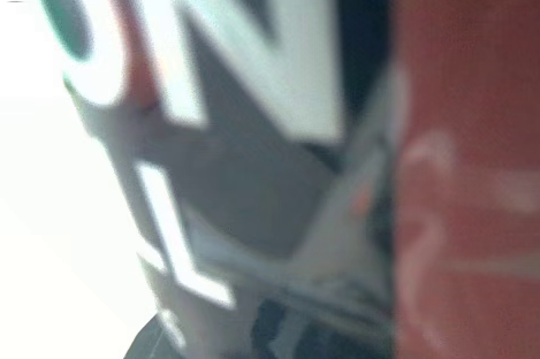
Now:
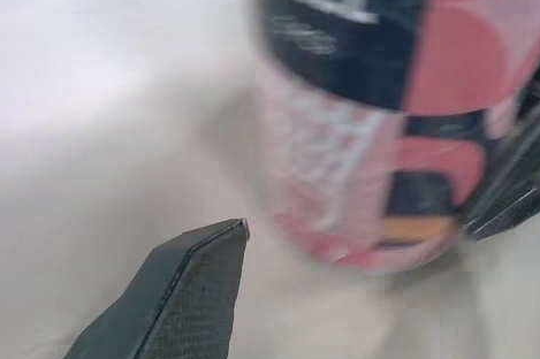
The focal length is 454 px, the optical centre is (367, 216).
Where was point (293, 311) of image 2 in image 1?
out of view
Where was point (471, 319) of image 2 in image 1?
out of view
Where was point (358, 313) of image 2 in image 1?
out of view
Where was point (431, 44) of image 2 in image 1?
moved
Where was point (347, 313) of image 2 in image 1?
out of view
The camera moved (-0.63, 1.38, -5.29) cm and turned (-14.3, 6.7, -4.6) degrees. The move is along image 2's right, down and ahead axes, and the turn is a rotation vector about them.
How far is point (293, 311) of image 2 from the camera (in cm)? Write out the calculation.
In image 1: out of view, so can't triangulate
Estimated depth ≈ 12.3 cm
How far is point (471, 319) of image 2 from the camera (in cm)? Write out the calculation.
In image 1: out of view, so can't triangulate
Estimated depth ≈ 13.0 cm
